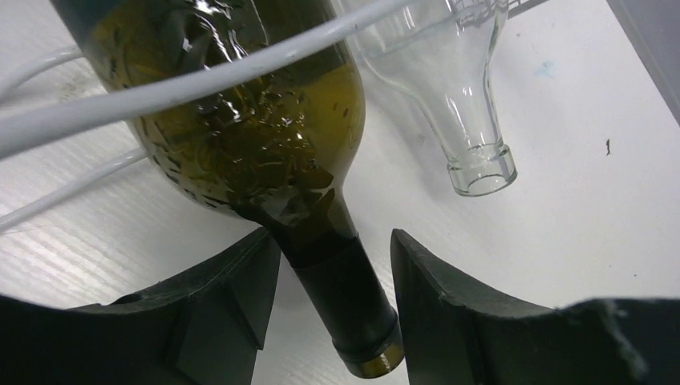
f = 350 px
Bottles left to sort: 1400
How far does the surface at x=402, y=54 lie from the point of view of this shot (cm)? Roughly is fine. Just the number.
18
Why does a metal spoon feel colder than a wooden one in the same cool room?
Metal conducts heat away from your hand faster than wood does.
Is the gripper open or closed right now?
It is open.
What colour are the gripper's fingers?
The gripper's fingers are black.
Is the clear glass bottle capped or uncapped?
Uncapped.
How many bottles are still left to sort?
1400 bottles.
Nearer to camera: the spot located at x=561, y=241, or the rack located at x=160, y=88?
rack
